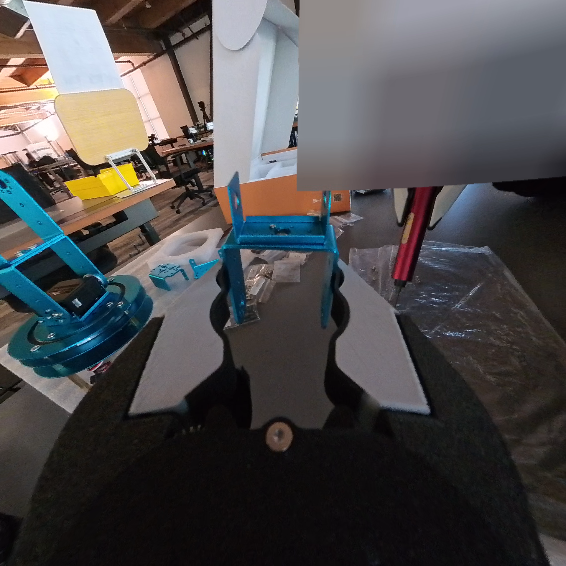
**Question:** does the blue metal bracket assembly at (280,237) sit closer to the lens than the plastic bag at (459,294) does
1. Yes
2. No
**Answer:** 1.

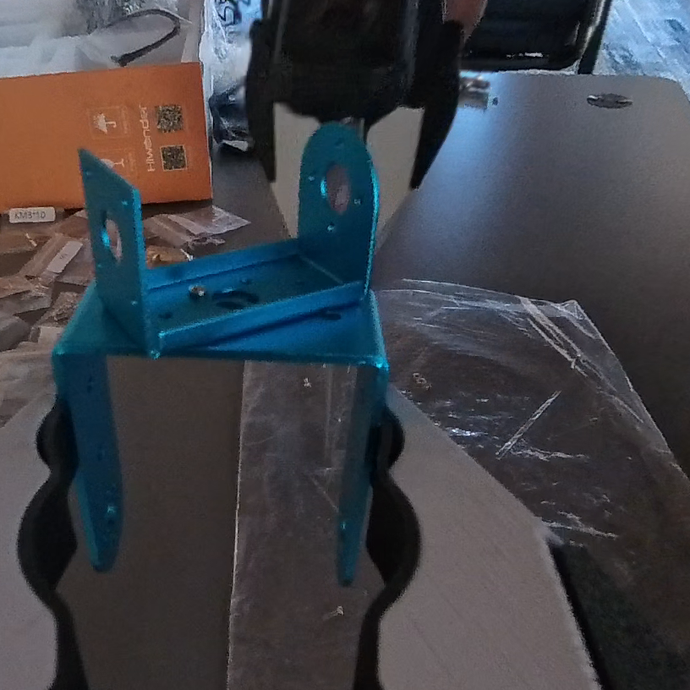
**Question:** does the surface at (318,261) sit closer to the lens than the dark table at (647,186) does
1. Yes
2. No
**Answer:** 1.

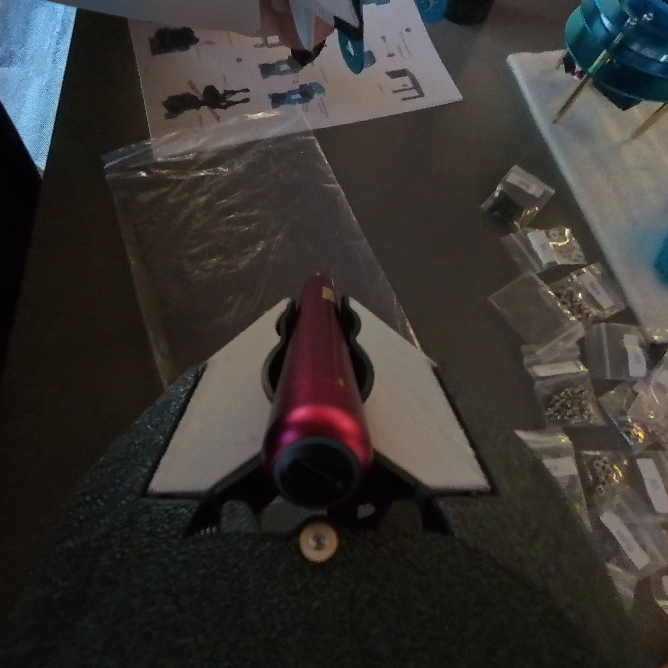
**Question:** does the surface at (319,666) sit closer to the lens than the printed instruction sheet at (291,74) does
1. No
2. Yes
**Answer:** 2.

